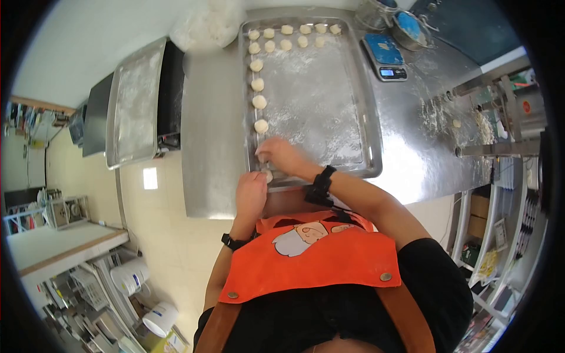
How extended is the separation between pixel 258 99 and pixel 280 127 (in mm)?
105

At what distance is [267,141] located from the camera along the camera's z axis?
1.488 ft

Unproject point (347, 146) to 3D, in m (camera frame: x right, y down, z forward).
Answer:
(0.209, -0.077, 0.503)

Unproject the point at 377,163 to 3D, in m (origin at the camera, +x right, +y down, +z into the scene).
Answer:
(0.295, -0.029, 0.470)

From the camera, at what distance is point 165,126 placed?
619 millimetres

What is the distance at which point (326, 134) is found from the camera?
0.509 metres

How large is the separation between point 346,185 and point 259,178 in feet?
0.638

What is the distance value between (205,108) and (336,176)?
27.96 inches

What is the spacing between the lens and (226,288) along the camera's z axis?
214 millimetres

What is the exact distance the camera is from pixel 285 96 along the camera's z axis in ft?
1.675

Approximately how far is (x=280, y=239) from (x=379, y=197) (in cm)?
20.5

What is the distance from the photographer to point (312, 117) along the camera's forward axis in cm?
50.8

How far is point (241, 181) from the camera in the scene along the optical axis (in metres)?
0.428

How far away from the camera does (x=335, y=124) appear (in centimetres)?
50.5

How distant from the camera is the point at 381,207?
0.295 meters

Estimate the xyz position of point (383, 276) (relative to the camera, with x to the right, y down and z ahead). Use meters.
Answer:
(0.126, 0.121, 0.161)

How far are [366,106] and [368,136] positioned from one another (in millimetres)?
95
